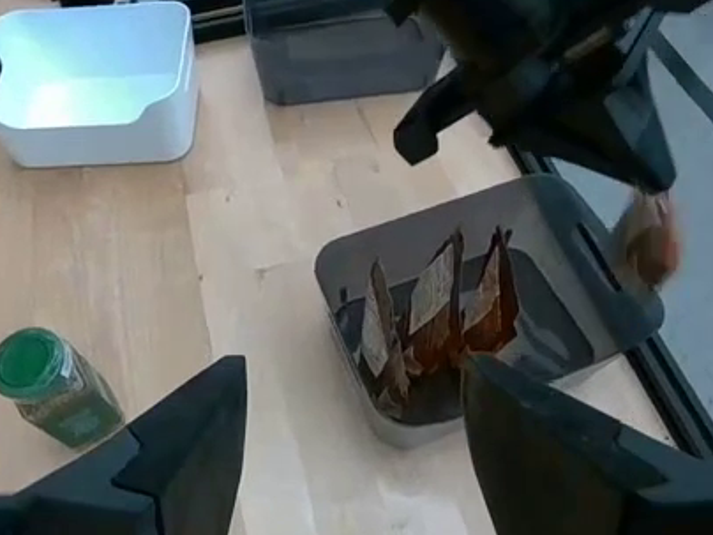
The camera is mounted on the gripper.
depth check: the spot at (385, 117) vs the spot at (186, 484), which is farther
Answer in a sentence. Seen from the camera, of the spot at (385, 117) and the spot at (186, 484) the further one is the spot at (385, 117).
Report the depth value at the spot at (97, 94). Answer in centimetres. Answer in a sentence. The range from the camera to the spot at (97, 94) is 58.0 cm.
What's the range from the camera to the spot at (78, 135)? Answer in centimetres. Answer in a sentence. Along the camera's viewing axis, the spot at (78, 135) is 48.9 cm out.
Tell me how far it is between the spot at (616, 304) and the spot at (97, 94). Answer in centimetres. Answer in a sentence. The distance from the spot at (616, 304) to the spot at (97, 94) is 52.4 cm.
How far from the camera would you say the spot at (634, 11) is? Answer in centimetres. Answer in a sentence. The camera depth at the spot at (634, 11) is 20.5 cm.
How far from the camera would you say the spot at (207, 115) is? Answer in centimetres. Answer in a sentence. Relative to the camera, the spot at (207, 115) sits at a depth of 56.9 cm.
